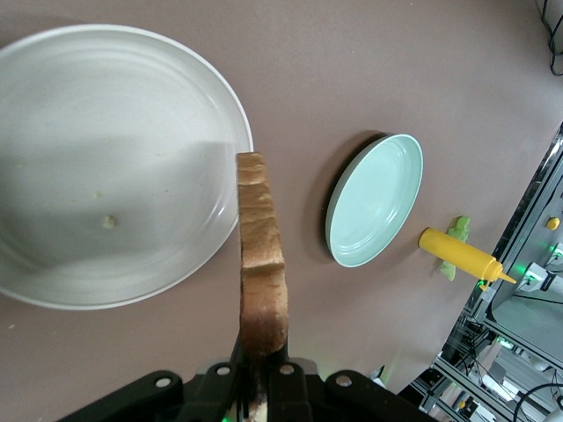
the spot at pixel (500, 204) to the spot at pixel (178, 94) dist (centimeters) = 108.4
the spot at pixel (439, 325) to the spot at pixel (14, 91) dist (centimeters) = 132.5
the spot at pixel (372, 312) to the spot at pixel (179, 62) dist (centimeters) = 62.6
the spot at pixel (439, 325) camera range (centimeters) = 121.2
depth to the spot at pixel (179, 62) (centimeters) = 24.1
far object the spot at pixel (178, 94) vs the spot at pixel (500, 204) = spot at pixel (500, 204)
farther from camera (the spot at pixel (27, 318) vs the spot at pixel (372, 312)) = spot at pixel (372, 312)
